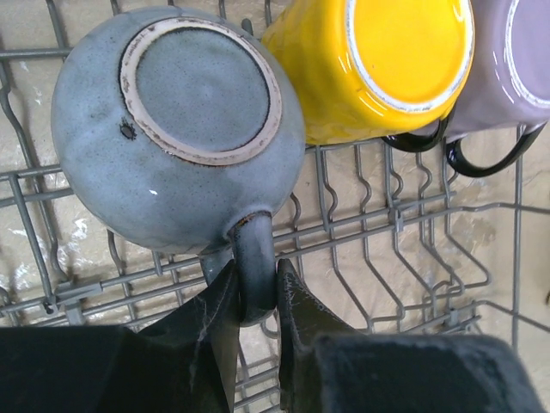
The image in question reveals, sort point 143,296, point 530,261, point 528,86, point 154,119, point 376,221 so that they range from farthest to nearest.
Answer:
point 530,261 > point 376,221 > point 143,296 > point 528,86 > point 154,119

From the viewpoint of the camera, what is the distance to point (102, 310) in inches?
7.90

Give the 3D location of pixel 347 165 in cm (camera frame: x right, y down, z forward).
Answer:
(5.1, -3.2, 24.8)

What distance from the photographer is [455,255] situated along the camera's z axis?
30.8cm

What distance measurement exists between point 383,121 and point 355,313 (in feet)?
0.589

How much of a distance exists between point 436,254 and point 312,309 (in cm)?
23.4

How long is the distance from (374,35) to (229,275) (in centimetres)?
11.2

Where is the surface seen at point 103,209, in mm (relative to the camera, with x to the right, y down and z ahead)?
(-59, 0, 111)

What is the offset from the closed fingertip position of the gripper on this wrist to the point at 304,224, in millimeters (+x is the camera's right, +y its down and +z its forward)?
(27, -14, 95)

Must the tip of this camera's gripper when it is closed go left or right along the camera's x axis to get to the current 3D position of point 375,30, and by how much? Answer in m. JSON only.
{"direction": "right", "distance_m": 0.048}

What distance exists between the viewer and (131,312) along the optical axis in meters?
0.208

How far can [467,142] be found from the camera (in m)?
0.290

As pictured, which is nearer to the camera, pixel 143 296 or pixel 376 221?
pixel 143 296

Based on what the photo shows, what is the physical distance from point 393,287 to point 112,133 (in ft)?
0.830

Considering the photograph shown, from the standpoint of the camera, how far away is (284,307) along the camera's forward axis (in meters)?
0.091

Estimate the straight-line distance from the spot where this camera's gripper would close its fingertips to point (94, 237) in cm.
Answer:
10.9

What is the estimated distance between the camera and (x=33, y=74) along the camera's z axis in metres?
0.170

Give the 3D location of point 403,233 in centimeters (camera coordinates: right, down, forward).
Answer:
(10.4, 2.0, 27.9)

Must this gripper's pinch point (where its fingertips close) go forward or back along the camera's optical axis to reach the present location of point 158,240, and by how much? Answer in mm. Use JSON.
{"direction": "back", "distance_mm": 30}

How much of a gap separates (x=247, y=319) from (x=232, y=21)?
173mm

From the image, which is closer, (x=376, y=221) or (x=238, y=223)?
(x=238, y=223)

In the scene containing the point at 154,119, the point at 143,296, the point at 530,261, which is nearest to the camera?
the point at 154,119

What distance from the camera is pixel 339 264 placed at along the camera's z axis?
0.857ft

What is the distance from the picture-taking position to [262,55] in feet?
0.410

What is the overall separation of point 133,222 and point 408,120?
0.121 meters

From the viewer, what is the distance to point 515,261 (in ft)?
1.050
